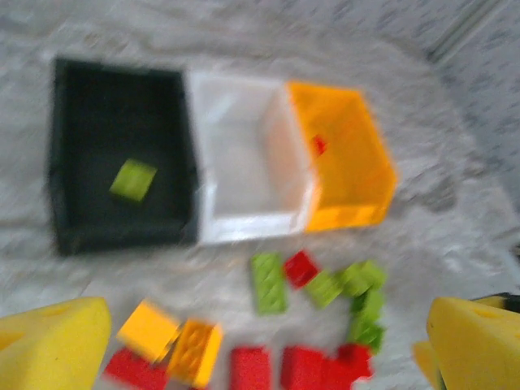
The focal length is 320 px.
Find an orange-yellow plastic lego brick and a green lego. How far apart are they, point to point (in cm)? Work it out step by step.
Orange-yellow plastic lego brick: at (193, 357), depth ≈ 27.6 cm
Green lego: at (134, 179), depth ≈ 32.7 cm
Difference across the image ≈ 17.4 cm
Depth difference = 32.7 - 27.6 = 5.1 cm
Distance = √(difference across the image² + depth difference²) = √(17.4² + 5.1²) = 18.1 cm
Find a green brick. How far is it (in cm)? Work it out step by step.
Pixel: (266, 264)
Opposite edges: (266, 253), (272, 313)
Size in pixels = √((272 - 266)² + (313 - 253)²) = 60 px
Real size ≈ 6.3 cm
Distance = focal length · real size / size in pixels = 320 · 6.3 / 60 = 33.6 cm
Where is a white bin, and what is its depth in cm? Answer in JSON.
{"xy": [257, 171], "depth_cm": 41.3}
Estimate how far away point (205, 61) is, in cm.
46.7
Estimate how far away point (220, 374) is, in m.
0.30
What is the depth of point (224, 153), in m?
0.41
